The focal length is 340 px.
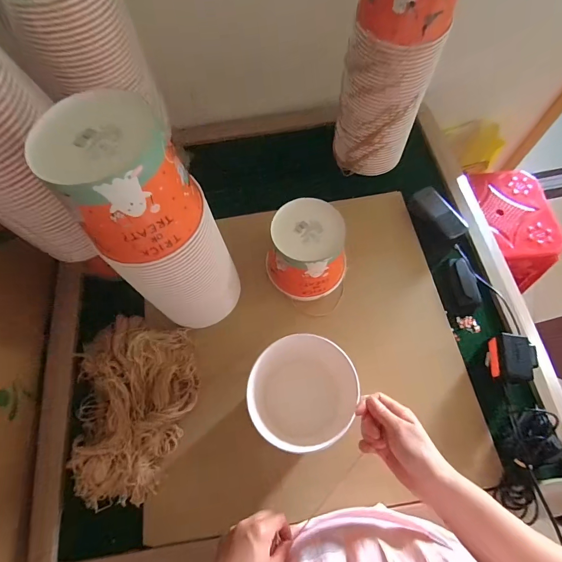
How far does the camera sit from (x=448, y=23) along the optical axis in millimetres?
548

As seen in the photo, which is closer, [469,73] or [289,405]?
[289,405]

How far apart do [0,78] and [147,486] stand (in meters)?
0.613

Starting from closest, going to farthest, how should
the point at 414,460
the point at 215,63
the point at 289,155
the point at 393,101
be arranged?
1. the point at 414,460
2. the point at 393,101
3. the point at 215,63
4. the point at 289,155

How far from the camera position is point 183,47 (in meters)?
0.784

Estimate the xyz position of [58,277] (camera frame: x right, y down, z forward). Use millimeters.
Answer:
(-487, -8, 740)

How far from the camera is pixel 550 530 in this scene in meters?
0.477

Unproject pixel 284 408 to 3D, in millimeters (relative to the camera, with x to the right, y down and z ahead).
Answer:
(6, 233, 617)

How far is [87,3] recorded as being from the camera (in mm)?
475

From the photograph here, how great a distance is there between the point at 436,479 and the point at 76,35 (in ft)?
2.415

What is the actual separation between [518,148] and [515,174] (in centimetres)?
32.7

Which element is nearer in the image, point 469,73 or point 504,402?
point 504,402

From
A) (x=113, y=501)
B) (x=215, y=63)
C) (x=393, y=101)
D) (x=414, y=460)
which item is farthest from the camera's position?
(x=215, y=63)

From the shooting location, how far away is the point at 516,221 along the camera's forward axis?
94.4 centimetres

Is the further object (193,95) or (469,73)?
(469,73)

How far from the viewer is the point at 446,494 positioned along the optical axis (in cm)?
35.4

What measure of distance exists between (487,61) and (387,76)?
797 mm

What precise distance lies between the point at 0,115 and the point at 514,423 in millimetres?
835

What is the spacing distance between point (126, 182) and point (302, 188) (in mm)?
690

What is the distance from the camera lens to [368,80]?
0.609m

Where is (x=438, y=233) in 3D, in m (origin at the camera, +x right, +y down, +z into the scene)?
(0.335, -0.101, 0.719)

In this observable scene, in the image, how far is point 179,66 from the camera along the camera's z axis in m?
0.797

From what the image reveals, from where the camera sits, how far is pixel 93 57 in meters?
0.509
